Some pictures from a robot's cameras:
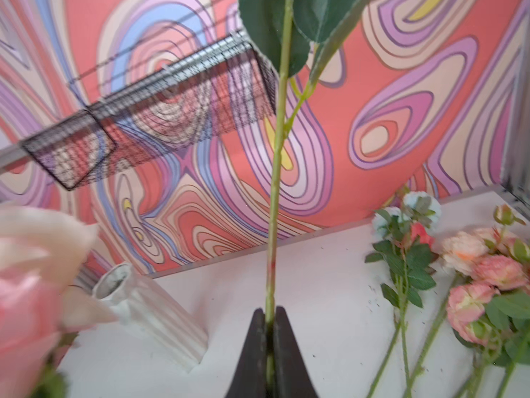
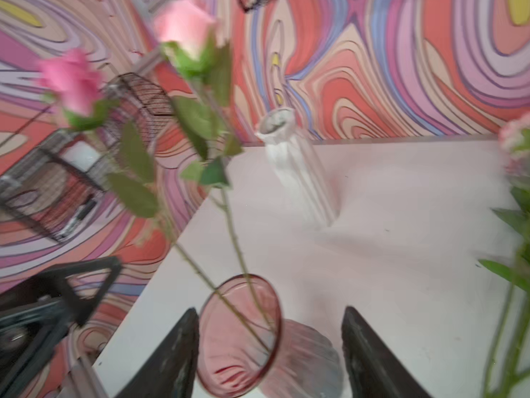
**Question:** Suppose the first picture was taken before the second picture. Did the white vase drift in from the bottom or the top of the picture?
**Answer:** the bottom

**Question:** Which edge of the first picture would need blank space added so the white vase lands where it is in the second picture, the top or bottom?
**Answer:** bottom

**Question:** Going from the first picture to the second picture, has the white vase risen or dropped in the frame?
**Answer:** risen

